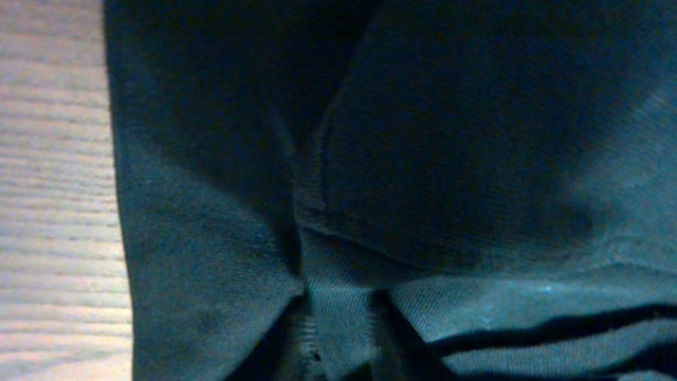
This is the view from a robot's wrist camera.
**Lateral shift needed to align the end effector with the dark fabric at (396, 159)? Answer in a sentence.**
I'd say 1.4 centimeters right.

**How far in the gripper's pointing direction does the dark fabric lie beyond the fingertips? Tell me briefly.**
Roughly 0.7 centimeters ahead of the tips.

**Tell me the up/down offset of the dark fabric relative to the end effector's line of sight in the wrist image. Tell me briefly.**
Estimate: 4.3 centimeters up.

